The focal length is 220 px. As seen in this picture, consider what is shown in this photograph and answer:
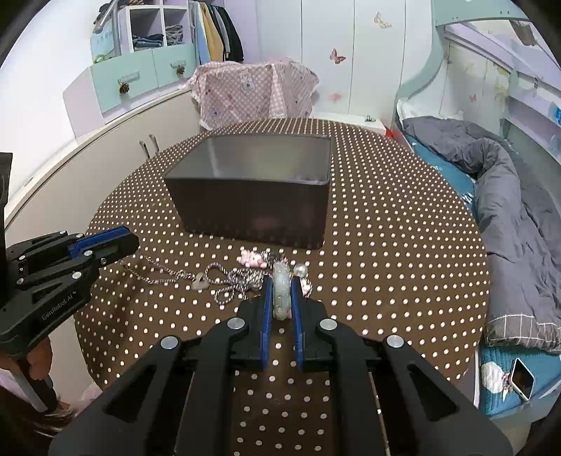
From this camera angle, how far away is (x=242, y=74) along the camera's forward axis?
88.9cm

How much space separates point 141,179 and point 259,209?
0.27m

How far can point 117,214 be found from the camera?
24.6 centimetres

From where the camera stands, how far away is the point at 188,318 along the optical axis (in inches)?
5.76

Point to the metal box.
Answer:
(252, 207)

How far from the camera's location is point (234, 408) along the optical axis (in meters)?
0.10

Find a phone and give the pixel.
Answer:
(521, 373)

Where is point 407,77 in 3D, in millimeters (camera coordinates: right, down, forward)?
(975, -1150, 1128)

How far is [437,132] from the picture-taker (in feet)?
3.19

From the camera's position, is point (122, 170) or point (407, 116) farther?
point (407, 116)

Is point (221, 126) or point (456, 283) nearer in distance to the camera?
point (456, 283)

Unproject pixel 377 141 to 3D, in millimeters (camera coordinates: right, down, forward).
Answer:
(182, -162, 352)

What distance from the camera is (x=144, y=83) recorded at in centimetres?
71.0

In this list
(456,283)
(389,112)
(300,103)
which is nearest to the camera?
(456,283)

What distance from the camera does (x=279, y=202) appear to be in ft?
0.52

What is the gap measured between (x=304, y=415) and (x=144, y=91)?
1196 millimetres

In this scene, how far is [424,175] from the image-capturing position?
27.6 centimetres

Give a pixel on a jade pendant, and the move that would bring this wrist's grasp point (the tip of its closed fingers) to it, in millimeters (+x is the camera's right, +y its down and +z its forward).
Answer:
(281,291), offset (0, -2, -13)

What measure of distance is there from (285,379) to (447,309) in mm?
140

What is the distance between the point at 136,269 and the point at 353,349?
0.20 m
